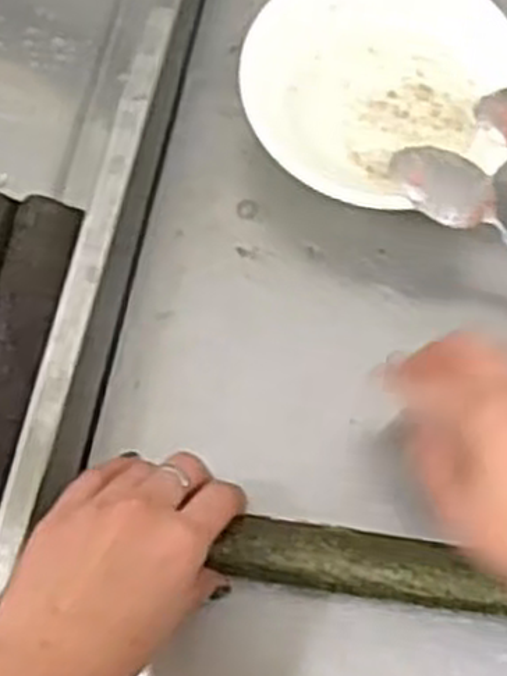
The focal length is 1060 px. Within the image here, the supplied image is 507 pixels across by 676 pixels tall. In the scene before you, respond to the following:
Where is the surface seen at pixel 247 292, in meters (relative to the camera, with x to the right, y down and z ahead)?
(-0.002, -0.023, 0.560)

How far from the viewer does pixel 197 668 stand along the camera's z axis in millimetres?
484

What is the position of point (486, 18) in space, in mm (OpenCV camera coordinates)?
(126, -172, 572)

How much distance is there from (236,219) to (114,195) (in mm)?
76

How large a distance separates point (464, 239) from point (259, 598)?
21.6 centimetres

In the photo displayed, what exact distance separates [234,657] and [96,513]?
10.5 centimetres

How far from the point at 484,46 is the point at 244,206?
6.10 inches

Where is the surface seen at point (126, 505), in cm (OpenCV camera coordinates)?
(-5.1, 6.9, 43.6)

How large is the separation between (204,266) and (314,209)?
6.7 cm

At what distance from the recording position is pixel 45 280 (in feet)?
1.762

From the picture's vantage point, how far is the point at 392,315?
0.553 m

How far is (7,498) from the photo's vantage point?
47.7cm

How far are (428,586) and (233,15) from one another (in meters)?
0.337

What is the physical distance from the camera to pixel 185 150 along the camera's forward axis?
58.9cm

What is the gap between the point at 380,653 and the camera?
486mm

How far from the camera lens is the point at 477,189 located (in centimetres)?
52.1

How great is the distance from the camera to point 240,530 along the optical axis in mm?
493

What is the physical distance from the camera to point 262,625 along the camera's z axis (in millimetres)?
489
